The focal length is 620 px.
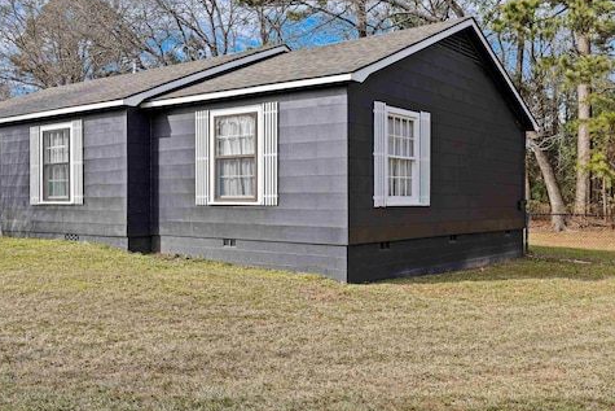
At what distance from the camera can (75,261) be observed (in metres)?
9.27

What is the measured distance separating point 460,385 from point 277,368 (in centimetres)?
125

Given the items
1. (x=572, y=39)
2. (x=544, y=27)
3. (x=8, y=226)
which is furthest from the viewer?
(x=572, y=39)

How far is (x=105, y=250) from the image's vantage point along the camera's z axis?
10250 millimetres

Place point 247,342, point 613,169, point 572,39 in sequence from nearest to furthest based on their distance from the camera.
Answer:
point 247,342 < point 613,169 < point 572,39

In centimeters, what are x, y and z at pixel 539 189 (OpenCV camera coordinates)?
(1013, -68, 2712)

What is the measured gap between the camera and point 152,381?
13.2 feet

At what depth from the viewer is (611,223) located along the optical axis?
19732mm

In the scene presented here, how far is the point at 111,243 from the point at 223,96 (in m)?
3.34

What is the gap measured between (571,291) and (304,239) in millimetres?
3678

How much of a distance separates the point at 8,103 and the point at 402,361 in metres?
14.5

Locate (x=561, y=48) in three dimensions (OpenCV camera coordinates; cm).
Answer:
(1081, -667, 2641)

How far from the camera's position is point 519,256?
12.9 metres

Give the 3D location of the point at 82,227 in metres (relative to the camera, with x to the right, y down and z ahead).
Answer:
(-4.08, 0.40, 11.23)

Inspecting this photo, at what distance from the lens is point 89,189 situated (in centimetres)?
1107

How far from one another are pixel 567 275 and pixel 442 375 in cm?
650

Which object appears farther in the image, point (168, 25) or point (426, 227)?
point (168, 25)

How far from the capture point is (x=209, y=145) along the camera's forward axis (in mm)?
9682

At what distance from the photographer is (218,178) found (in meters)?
9.68

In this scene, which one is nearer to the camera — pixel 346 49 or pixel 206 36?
pixel 346 49

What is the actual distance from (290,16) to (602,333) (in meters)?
18.7

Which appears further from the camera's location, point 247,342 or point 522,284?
point 522,284

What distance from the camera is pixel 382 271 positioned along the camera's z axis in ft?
29.2
